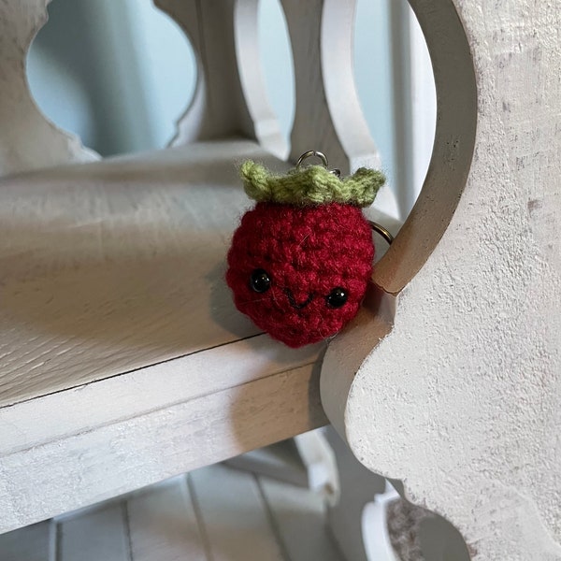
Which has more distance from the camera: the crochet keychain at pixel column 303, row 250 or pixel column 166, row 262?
pixel column 166, row 262
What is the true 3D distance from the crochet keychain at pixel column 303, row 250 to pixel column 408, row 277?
3 cm
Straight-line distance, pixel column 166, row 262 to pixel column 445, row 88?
13 cm
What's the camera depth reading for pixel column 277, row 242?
26 cm
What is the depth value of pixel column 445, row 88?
25 cm
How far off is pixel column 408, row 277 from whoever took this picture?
26 cm
